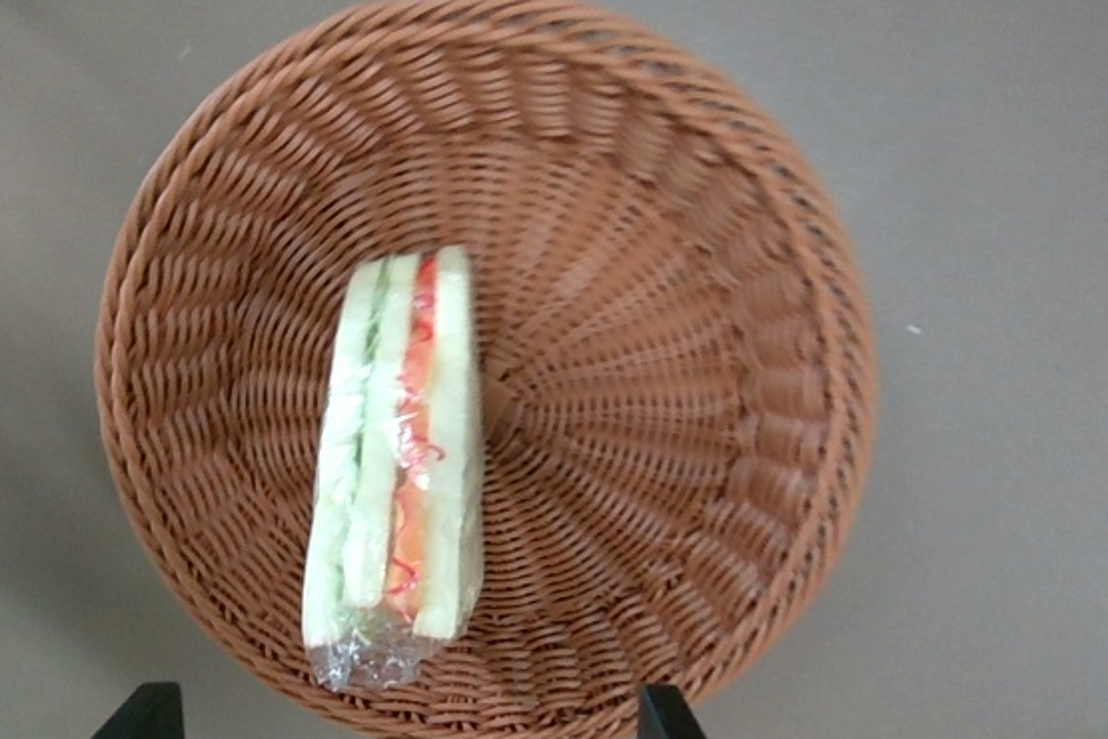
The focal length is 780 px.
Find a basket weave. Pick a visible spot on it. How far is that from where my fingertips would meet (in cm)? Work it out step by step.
Where the fingertips would meet: pixel (417, 696), depth ≈ 16.3 cm
Basket weave: pixel (675, 338), depth ≈ 31.1 cm
Forward = object depth − fingertip depth = 31.1 − 16.3 = 14.8 cm
Right of the fingertips ≈ 9.3 cm
Down from the fingertips ≈ -9.6 cm
Total distance = √(forward² + right² + down²) = √(14.8² + 9.3² + (-9.6)²) = 19.9 cm
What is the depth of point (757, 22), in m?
0.288
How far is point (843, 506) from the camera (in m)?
0.280
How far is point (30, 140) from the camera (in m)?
0.332
